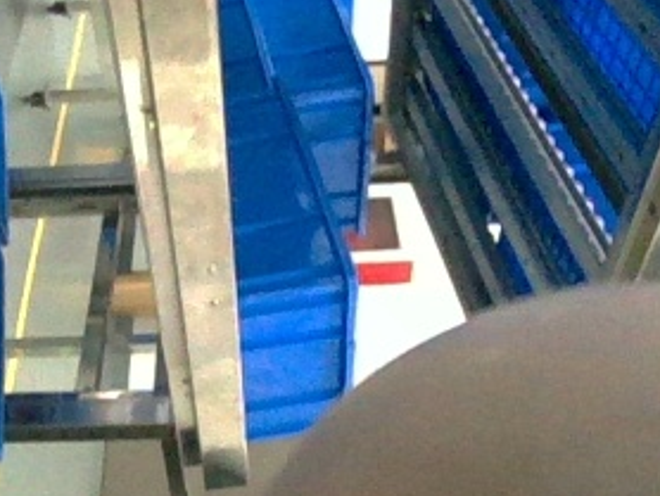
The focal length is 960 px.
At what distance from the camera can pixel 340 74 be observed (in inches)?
65.72

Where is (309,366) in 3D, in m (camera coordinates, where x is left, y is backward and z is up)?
(0.028, -1.313, -0.164)

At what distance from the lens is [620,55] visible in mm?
1280

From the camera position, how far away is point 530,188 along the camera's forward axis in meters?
1.638

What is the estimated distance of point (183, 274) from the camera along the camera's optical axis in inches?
43.69

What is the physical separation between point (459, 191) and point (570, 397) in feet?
5.885

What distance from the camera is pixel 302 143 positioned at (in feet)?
4.669

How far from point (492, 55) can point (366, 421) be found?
1.647 m

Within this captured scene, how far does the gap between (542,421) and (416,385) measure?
1.1 centimetres

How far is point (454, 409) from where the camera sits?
77mm

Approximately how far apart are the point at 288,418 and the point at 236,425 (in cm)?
9.4

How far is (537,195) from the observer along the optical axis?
1.613 meters

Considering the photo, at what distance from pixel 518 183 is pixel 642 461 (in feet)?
5.324

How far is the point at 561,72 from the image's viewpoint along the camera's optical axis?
1380 mm

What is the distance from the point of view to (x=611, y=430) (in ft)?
0.237

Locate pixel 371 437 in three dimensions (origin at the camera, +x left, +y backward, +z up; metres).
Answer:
(-0.003, -0.078, -0.016)

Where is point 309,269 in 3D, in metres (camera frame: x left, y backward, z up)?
(0.026, -1.235, -0.029)
